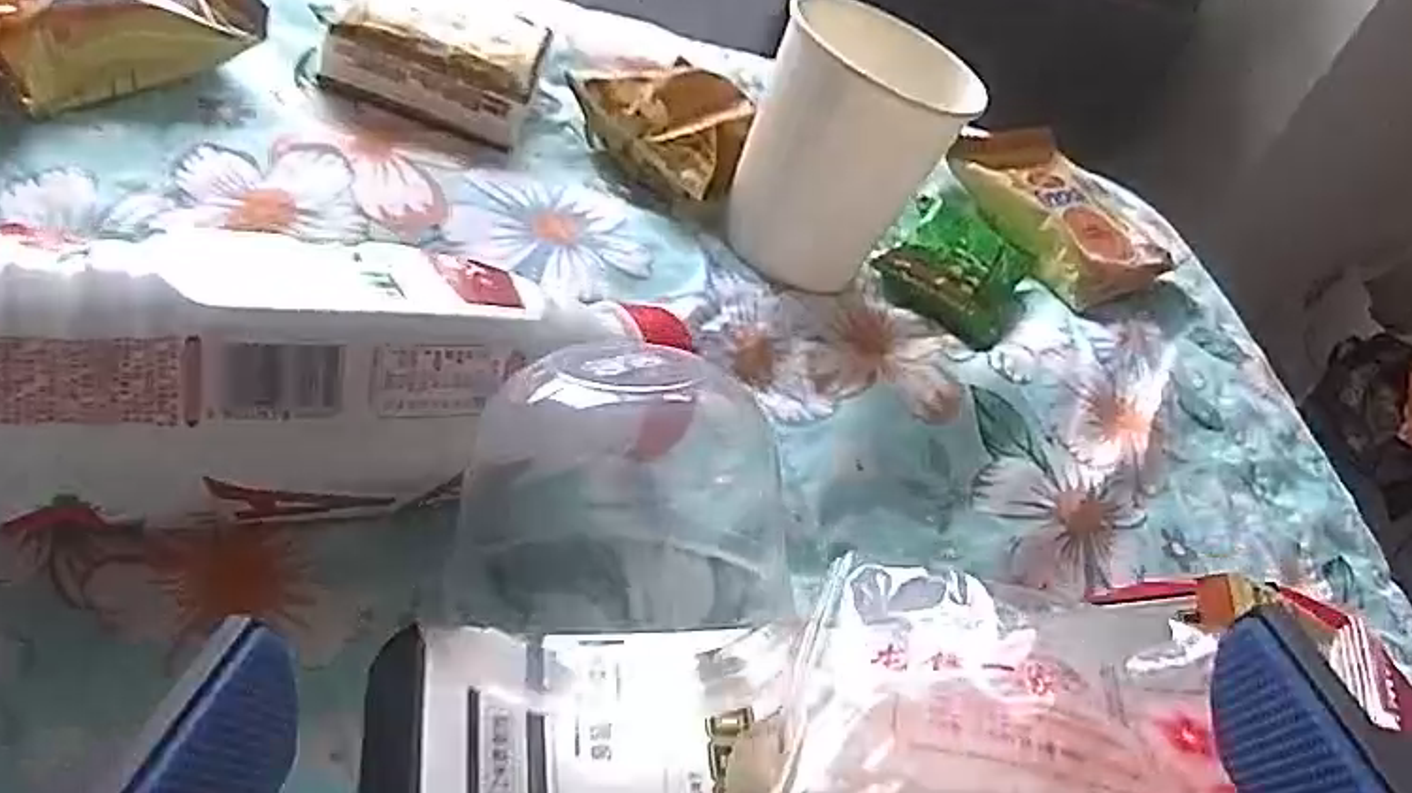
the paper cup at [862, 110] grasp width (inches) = 2.4
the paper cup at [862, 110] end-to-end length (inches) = 4.0
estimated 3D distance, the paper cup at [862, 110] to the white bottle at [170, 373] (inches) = 9.0
